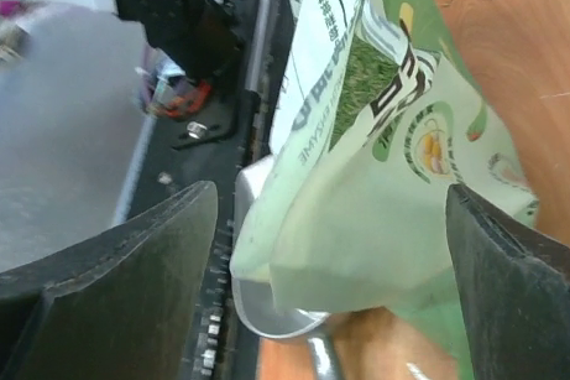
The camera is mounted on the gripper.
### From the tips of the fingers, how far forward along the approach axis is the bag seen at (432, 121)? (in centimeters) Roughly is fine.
In the pointing direction, the distance still to close between the jaws and the bag seen at (432, 121) is 4 cm.

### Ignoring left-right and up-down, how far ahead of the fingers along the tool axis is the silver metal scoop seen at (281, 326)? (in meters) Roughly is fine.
The gripper's remaining advance to be level with the silver metal scoop seen at (281, 326) is 0.01 m.

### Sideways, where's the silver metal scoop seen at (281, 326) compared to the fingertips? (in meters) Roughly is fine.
Lining my fingers up with the silver metal scoop seen at (281, 326) takes a sideways move of 0.03 m to the left.

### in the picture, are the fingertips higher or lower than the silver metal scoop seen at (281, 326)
The fingertips are higher in the picture.

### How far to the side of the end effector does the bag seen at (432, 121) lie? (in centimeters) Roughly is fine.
Compared with the fingertips, the bag seen at (432, 121) sits off to the side by 4 cm to the right.

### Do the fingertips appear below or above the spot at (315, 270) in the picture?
In the picture, the fingertips are above the spot at (315, 270).

